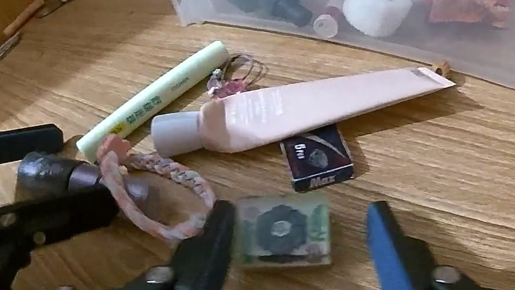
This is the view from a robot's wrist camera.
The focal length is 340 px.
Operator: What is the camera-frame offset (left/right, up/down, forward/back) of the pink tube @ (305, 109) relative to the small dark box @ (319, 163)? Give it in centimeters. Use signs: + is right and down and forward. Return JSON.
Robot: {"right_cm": -0.6, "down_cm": -2.4, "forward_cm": 1.2}
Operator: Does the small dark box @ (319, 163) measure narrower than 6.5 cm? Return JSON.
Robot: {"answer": true}
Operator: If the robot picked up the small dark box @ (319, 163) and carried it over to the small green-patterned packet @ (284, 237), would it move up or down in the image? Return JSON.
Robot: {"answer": "down"}
